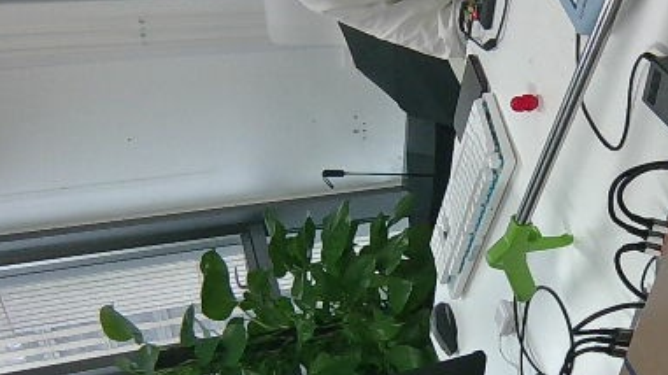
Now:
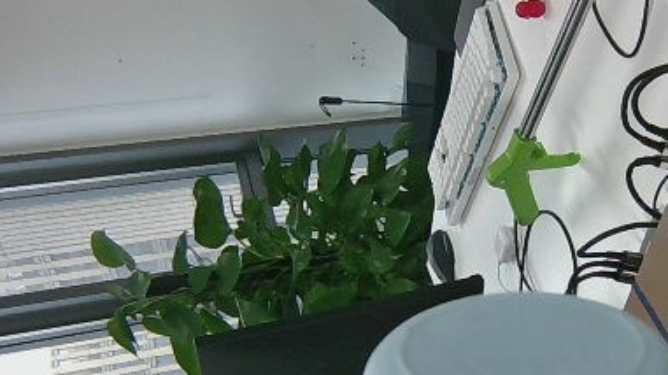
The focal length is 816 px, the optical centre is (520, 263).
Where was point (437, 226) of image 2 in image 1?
[440, 299]
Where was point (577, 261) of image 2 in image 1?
[573, 337]
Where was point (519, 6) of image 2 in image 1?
[514, 100]
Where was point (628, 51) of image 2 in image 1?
[614, 145]
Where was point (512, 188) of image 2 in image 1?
[511, 269]
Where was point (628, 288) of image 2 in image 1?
[620, 362]
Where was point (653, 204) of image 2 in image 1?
[640, 284]
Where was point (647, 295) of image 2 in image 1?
[637, 370]
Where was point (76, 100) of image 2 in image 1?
[85, 178]
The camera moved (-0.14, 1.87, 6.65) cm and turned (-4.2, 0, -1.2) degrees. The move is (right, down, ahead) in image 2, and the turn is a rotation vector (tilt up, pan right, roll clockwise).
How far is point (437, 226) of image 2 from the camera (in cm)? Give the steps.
In image 1: (440, 299)
Lens distortion: small
With the camera's turn undone = (440, 299) rotated by (4.2, 0, 1.2) degrees = (440, 237)
Disparity in y = 237 - 226 = 11 px
Pixels from centre = 237 - 263 = -26 px
Depth = (focal length · move down - pixels from centre · move ahead) / disparity = (816 · 1.87 - (-26) · 6.65) / 11 = (1525.92 - (-172.9)) / 11 = 1698.82 / 11 = 154.4 cm
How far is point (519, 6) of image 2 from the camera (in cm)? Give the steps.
In image 1: (514, 100)
Lens distortion: small
With the camera's turn undone = (514, 100) rotated by (4.2, 0, 1.2) degrees = (518, 37)
Disparity in y = 37 - 6 = 31 px
Pixels from centre = 37 - 263 = -226 px
Depth = (focal length · move down - pixels from centre · move ahead) / disparity = (816 · 1.87 - (-226) · 6.65) / 31 = (1525.92 - (-1502.9)) / 31 = 3028.82 / 31 = 97.7 cm
